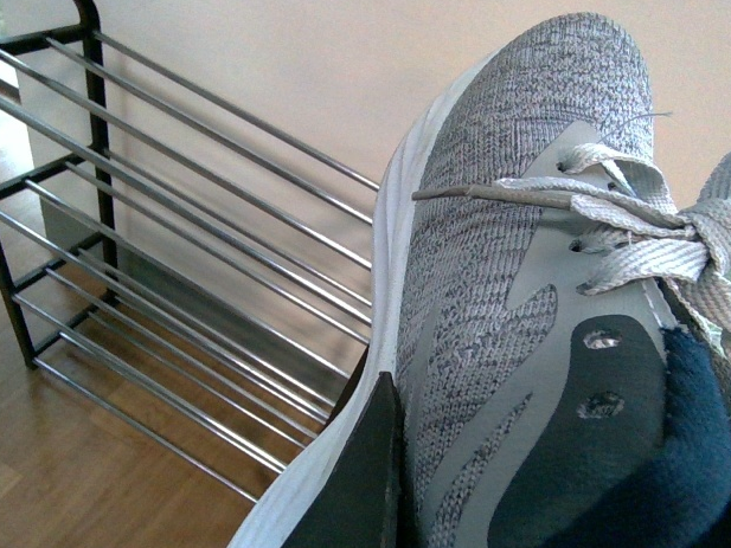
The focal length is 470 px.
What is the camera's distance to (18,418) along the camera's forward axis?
2.267 feet

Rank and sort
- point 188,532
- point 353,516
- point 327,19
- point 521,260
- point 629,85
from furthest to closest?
1. point 188,532
2. point 327,19
3. point 629,85
4. point 521,260
5. point 353,516

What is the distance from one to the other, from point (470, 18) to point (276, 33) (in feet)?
0.610

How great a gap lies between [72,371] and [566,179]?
2.824ft

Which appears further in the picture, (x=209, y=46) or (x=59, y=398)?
(x=59, y=398)

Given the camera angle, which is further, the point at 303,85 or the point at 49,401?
the point at 49,401

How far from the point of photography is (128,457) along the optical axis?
70.6 cm

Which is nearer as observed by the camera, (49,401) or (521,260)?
(521,260)

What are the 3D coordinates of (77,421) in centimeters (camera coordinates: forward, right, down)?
(71.5, -44.1, 22.7)

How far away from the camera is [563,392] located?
67 mm

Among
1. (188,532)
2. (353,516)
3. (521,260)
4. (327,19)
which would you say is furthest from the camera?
(188,532)

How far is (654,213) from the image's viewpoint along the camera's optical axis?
8.3cm

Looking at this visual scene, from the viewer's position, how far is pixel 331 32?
43.3 cm

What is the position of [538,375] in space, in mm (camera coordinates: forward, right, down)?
(72, 27, 16)

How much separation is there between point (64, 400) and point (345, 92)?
64.4cm

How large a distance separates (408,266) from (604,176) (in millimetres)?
47

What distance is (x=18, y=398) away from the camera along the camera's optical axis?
70.9cm

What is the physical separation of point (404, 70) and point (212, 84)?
0.703 ft

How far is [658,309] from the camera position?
2.83 inches

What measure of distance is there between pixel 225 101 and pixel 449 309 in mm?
484

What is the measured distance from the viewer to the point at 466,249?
0.097 m

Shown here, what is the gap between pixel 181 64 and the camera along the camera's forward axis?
0.506 metres

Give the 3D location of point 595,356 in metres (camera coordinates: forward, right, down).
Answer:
(0.068, 0.033, 0.012)
